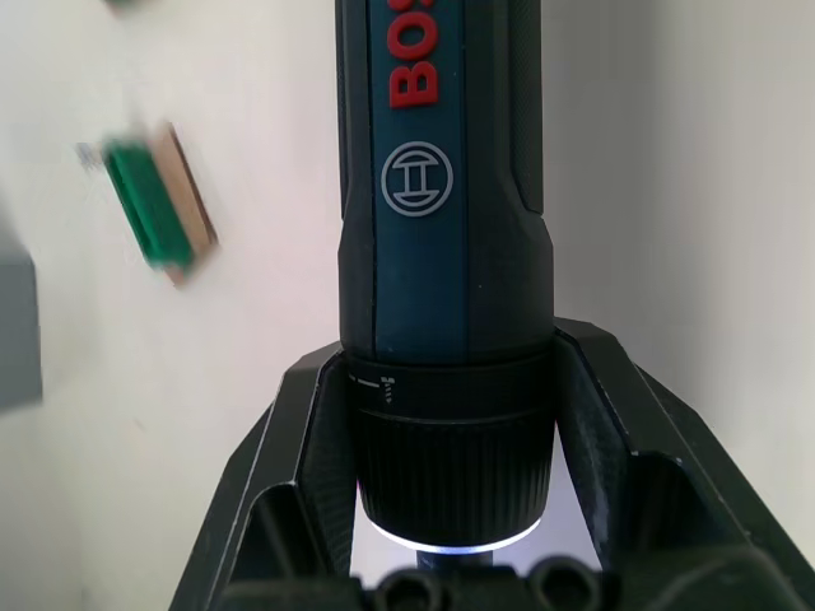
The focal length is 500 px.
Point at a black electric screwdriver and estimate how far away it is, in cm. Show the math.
Position in the image: (446, 251)
Endpoints: (341, 283), (552, 279)
Apparent size = sqrt((552 - 341)^2 + (283 - 279)^2) = 211 px
Actual size: about 3.5 cm
Distance = focal length * actual size / apparent size = 500 * 3.5 / 211 = 8.3 cm
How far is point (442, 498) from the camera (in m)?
0.082
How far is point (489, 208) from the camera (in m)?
0.076
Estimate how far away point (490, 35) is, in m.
0.074
